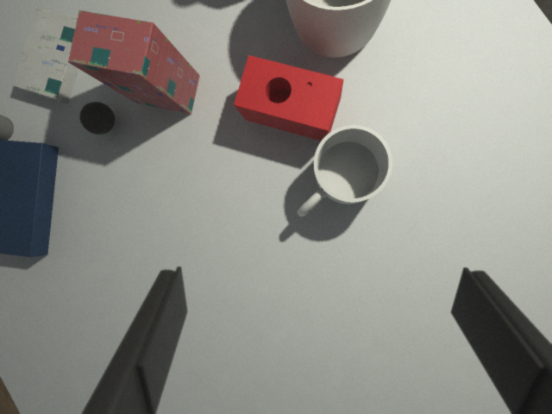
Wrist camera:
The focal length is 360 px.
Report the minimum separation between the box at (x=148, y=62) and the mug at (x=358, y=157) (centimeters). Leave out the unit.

18.2

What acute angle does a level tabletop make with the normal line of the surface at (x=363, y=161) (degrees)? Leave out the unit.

90

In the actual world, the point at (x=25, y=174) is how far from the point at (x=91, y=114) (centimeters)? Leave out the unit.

12.8

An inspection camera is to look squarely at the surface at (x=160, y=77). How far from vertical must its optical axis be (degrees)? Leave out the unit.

90

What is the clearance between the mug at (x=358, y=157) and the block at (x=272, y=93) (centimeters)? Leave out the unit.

0.4

